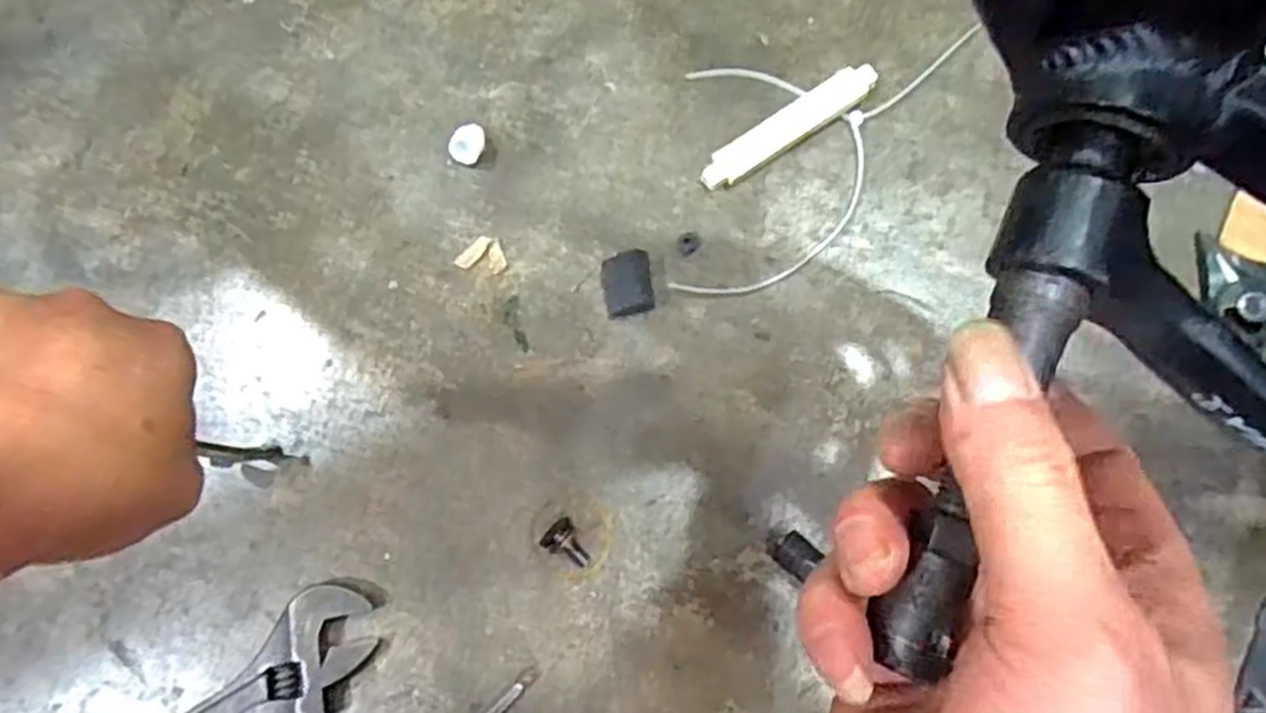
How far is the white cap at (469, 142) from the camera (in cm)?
50.5
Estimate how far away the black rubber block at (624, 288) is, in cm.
48.1
